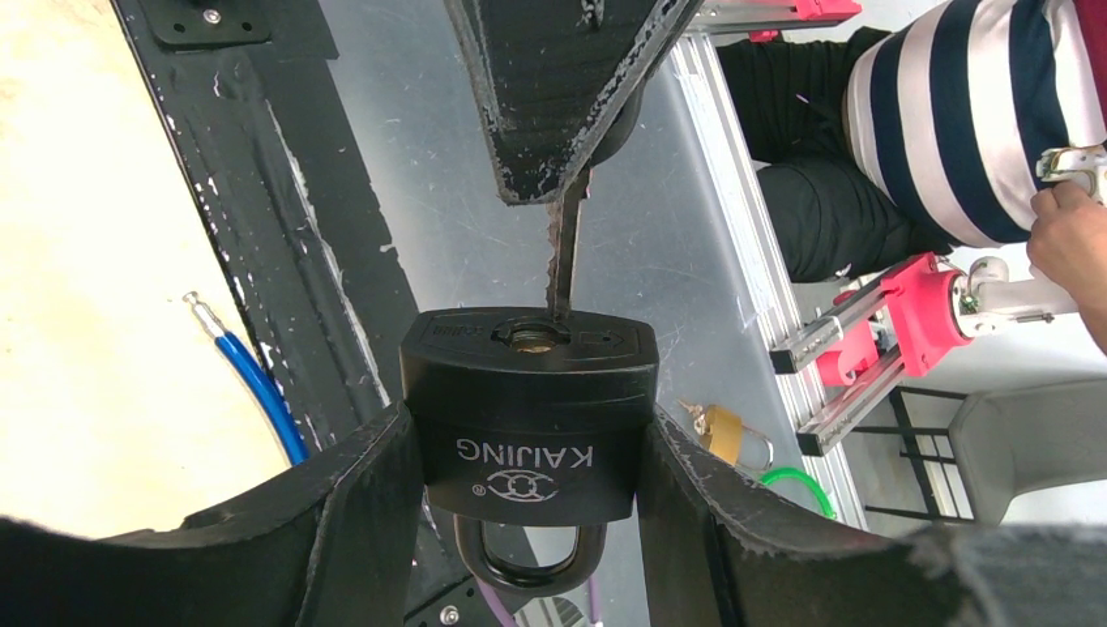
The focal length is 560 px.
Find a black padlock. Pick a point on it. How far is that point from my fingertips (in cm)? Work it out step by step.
Where the fingertips would meet: pixel (531, 410), depth ≈ 14.8 cm
Black padlock: pixel (528, 385), depth ≈ 11.5 cm
Ahead = object depth − fingertip depth = 11.5 − 14.8 = -3.3 cm
Right of the fingertips ≈ 0.1 cm
Down from the fingertips ≈ -1.0 cm
Distance = √(ahead² + right² + down²) = √((-3.3)² + 0.1² + (-1.0)²) = 3.4 cm
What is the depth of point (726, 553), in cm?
6.6
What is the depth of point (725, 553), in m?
0.07
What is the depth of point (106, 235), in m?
0.33
